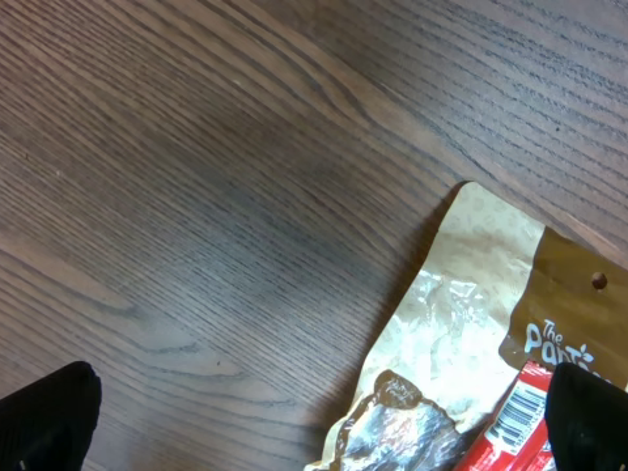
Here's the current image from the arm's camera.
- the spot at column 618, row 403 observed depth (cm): 7
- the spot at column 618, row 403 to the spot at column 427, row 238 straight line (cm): 13
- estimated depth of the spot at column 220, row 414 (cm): 25
